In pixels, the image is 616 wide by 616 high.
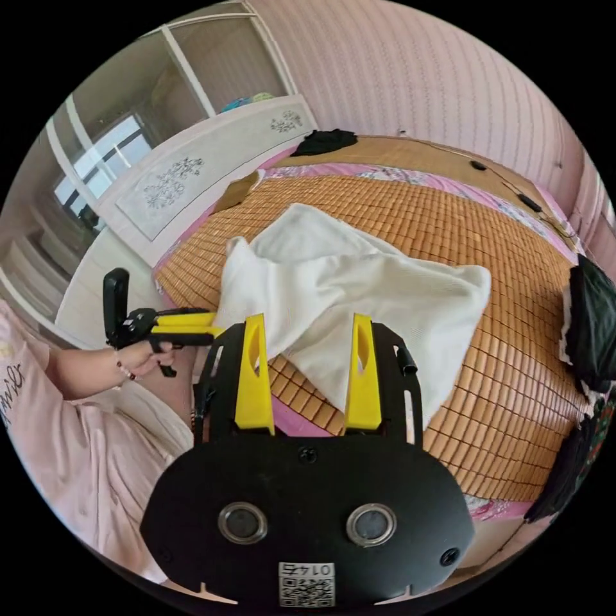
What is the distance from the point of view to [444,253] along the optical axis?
13.40 inches

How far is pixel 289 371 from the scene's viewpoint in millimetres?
310

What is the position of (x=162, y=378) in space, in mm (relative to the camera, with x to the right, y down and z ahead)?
(-351, 152, 335)

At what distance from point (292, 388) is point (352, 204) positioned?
0.553 metres

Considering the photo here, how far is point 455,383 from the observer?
0.726ft

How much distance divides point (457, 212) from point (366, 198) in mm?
308

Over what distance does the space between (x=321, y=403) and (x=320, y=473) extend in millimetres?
252

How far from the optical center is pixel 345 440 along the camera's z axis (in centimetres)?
4.8

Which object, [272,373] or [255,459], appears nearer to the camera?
[255,459]

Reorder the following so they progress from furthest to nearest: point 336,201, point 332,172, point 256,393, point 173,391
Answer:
1. point 332,172
2. point 336,201
3. point 173,391
4. point 256,393

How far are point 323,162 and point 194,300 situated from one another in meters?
0.967

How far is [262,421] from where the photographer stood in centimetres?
5.9

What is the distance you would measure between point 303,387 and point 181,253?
81.2 cm

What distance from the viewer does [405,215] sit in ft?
1.410

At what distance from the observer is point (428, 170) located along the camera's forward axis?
552 mm

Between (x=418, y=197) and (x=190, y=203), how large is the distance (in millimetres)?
1119

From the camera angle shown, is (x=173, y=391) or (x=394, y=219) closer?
(x=173, y=391)

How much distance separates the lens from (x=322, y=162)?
31.63 inches

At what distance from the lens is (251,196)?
30.07 inches

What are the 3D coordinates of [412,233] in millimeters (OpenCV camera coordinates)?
(269, -210, 393)

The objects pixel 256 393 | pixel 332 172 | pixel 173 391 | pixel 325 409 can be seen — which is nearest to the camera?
pixel 256 393

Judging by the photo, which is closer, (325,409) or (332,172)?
(325,409)

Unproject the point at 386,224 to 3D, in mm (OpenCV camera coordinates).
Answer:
(212, -246, 430)
